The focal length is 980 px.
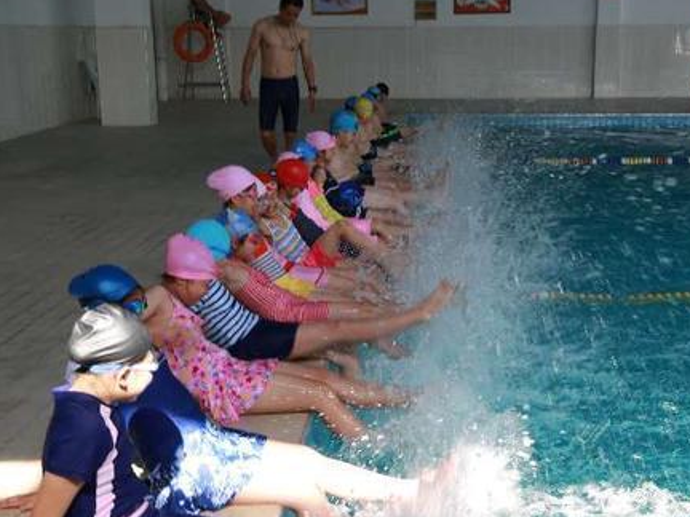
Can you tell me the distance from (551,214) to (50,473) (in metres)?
6.42

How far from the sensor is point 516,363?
453 centimetres

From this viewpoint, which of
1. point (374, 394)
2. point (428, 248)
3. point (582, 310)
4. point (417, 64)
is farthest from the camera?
point (417, 64)

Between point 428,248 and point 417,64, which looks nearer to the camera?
point 428,248

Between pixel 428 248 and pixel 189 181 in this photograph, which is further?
pixel 189 181

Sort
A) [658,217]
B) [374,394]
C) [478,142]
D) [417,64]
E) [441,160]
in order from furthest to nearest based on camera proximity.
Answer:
[417,64] > [478,142] > [441,160] > [658,217] > [374,394]

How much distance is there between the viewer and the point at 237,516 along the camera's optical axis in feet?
9.28

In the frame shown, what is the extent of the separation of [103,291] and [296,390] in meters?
1.02

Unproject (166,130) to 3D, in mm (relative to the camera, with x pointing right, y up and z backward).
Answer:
(-2273, 1646, -12674)

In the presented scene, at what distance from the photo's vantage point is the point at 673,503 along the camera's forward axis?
3.25m

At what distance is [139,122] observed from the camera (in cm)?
1327

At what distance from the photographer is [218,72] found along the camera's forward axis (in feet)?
58.4

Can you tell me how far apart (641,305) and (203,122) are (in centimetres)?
934

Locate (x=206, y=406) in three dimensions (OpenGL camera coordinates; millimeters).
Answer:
(-451, -484, -3237)

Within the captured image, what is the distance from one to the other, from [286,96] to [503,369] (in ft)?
18.1

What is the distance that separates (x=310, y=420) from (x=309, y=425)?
3cm

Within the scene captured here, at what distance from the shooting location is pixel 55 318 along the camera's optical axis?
4.66 meters

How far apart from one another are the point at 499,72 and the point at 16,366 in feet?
47.1

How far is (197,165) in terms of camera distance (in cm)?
958

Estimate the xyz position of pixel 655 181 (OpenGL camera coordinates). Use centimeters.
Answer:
(311, 78, -963)

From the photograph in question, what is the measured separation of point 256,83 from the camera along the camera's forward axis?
693 inches

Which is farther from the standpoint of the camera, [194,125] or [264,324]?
[194,125]

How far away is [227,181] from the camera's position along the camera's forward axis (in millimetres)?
4394
